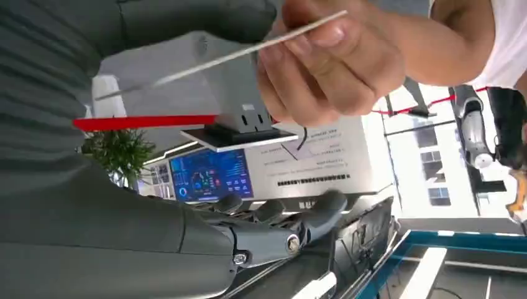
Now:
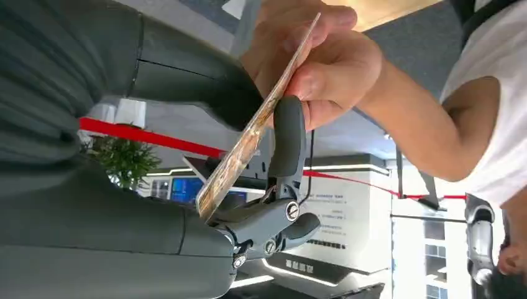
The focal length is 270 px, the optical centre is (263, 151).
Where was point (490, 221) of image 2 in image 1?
[480, 110]
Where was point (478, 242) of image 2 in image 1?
[471, 133]
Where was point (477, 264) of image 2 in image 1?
[474, 151]
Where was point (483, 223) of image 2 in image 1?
[474, 114]
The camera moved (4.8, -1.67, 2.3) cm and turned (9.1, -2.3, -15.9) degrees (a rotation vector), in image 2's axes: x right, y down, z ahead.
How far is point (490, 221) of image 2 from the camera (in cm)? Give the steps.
In image 1: (480, 110)
Lens distortion: small
With the camera's turn undone = (480, 110) rotated by (-9.1, 2.3, 15.9) degrees = (497, 217)
Shift in x = 497 - 490 = 7 px, too small to triangulate
Depth by eye ~ 129.8 cm
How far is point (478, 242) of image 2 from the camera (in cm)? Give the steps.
In image 1: (471, 133)
Lens distortion: small
With the camera's turn undone = (471, 133) rotated by (-9.1, 2.3, 15.9) degrees = (484, 238)
Shift in x = 484 - 478 = 6 px, too small to triangulate
Depth by eye ~ 129.9 cm
